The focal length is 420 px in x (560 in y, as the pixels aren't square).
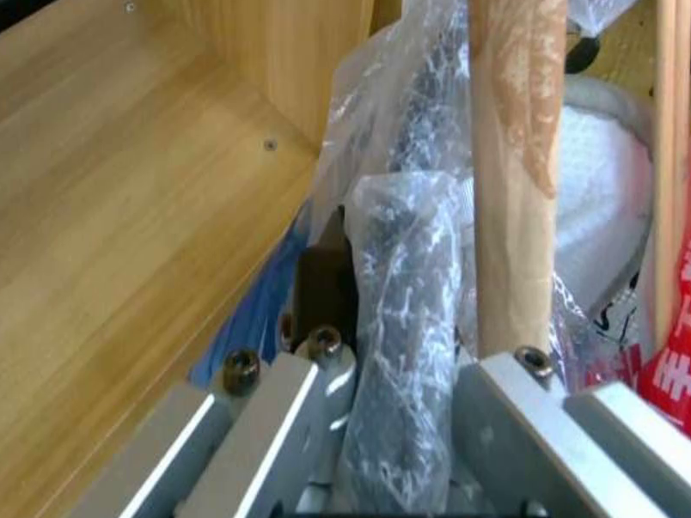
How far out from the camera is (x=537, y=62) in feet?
0.278

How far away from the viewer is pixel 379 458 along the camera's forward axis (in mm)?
87

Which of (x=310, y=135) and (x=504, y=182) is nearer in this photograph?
(x=504, y=182)

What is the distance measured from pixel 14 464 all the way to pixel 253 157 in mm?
280

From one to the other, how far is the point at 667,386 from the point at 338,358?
0.140 meters

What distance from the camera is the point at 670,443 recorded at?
75 mm

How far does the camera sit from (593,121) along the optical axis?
0.498ft

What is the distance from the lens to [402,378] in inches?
3.51

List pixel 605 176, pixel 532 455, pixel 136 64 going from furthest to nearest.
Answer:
1. pixel 136 64
2. pixel 605 176
3. pixel 532 455

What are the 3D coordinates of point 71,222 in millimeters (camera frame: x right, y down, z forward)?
(-259, -26, 376)

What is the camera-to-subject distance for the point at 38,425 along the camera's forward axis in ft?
1.002

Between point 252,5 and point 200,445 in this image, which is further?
point 252,5

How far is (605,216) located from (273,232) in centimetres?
29.3

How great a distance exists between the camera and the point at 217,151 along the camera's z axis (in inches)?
16.82

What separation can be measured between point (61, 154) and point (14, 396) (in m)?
0.188

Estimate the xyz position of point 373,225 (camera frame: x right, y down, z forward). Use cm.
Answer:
(0.6, -0.6, 9.7)

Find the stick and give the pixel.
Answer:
(512, 147)

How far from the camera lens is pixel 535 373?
0.303ft
